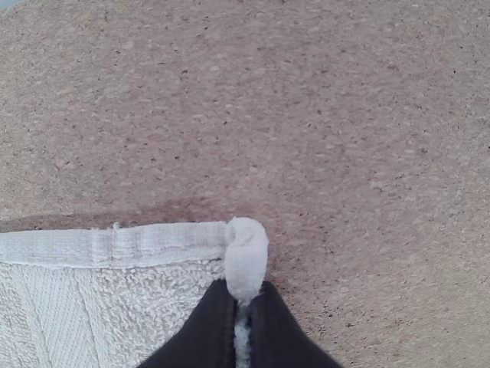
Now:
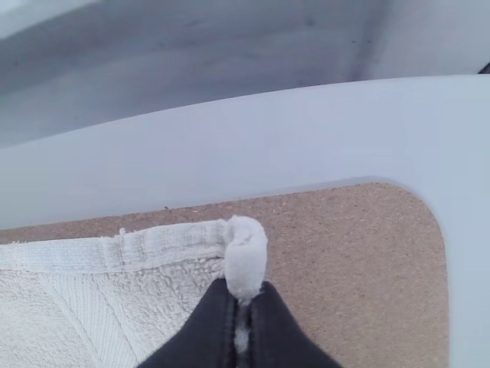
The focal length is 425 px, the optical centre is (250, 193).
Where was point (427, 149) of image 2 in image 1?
out of view
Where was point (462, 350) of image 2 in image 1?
out of view
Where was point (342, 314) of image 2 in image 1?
[382, 189]
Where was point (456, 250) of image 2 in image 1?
out of view
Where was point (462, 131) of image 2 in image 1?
out of view
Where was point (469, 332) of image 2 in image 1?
out of view
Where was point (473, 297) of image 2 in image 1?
out of view
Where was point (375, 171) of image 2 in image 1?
out of view
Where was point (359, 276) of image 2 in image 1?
[415, 110]
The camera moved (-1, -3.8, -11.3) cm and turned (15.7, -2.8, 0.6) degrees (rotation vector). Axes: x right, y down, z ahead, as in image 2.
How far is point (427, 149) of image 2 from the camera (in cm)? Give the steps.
Same point in image 1: out of view, so can't triangulate
Depth ~ 22.0 cm
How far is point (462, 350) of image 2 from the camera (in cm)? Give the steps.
Same point in image 1: out of view, so can't triangulate
Depth ~ 20.1 cm
